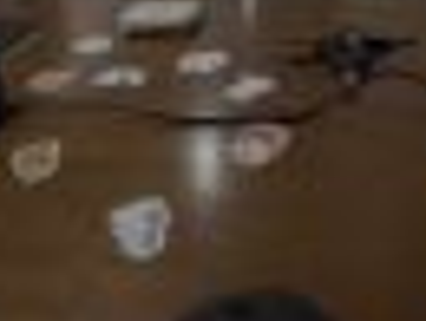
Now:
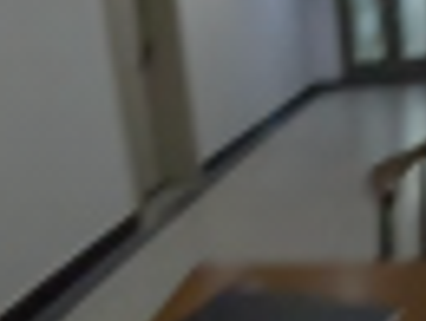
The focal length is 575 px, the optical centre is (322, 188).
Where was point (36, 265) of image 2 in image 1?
out of view
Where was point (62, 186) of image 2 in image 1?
out of view
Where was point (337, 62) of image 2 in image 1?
out of view
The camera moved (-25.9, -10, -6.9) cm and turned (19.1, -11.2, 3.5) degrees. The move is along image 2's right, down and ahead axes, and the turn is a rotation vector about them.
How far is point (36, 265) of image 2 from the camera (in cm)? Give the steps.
Same point in image 1: out of view, so can't triangulate
Estimated depth: about 227.1 cm
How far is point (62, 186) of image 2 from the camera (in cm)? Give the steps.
Same point in image 1: out of view, so can't triangulate
Estimated depth: about 247.7 cm
